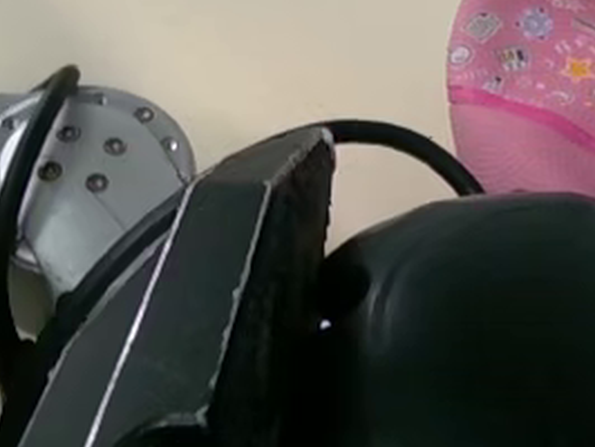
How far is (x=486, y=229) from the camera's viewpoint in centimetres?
8.0

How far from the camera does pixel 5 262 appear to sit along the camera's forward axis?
22.2cm

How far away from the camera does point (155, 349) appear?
64 mm

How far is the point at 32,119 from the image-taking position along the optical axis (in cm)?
23.0

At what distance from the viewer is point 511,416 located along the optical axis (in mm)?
67

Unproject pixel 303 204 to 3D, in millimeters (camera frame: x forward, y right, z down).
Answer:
(82, 1, -2)

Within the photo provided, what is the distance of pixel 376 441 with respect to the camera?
69mm

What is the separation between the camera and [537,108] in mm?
253

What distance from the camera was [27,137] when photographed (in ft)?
0.741

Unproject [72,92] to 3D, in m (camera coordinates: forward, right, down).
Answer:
(0.242, -0.059, -0.035)

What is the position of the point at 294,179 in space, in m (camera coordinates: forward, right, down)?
(0.080, 0.000, -0.004)

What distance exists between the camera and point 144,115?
24.8cm

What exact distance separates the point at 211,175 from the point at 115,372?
2.1cm
